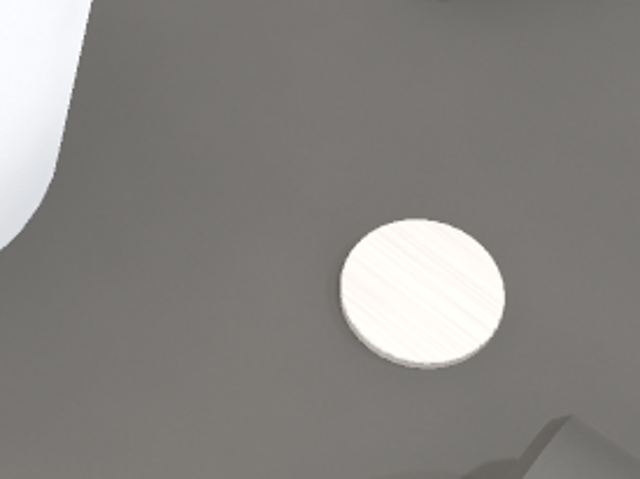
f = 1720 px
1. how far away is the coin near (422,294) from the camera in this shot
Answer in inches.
10.1 inches
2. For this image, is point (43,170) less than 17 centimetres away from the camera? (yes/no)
No
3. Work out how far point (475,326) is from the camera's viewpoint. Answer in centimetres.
25.5 centimetres
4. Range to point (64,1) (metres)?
0.209 metres
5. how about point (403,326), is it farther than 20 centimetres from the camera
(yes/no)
Yes
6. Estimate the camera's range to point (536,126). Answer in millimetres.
278 millimetres
